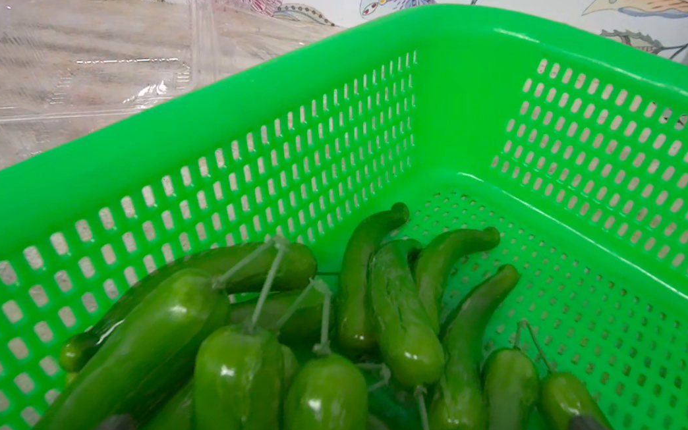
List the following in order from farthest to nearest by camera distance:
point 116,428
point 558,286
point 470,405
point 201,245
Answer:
point 558,286
point 201,245
point 470,405
point 116,428

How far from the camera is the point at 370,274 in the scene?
0.620 ft

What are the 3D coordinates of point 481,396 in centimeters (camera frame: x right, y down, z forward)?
(4.8, 5.9, 15.6)

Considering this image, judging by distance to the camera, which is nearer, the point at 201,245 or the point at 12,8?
the point at 201,245

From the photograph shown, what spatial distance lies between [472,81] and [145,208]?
19.9 cm

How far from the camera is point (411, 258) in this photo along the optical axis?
0.686 ft

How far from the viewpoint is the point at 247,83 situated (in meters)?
0.18

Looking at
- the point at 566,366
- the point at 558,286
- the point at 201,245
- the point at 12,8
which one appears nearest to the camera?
the point at 201,245

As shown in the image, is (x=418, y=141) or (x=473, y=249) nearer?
(x=473, y=249)

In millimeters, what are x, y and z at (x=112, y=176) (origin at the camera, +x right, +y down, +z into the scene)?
(-75, -12, 144)

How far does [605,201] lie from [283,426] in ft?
0.76

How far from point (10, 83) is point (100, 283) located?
287 millimetres

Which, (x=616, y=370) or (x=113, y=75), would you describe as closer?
(x=616, y=370)

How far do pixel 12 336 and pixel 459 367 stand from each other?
0.486 feet

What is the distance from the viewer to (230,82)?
175 millimetres

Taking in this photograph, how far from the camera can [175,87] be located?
362 mm

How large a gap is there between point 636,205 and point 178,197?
0.24 metres

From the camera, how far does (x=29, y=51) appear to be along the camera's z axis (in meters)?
0.38

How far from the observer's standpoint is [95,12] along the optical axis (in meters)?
0.45

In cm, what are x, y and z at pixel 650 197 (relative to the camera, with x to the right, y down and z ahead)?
(16.8, -0.9, 24.1)

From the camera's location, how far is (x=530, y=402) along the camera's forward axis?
16.7 centimetres

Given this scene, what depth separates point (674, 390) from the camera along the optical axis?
0.667 ft

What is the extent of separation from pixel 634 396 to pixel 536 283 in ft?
0.21
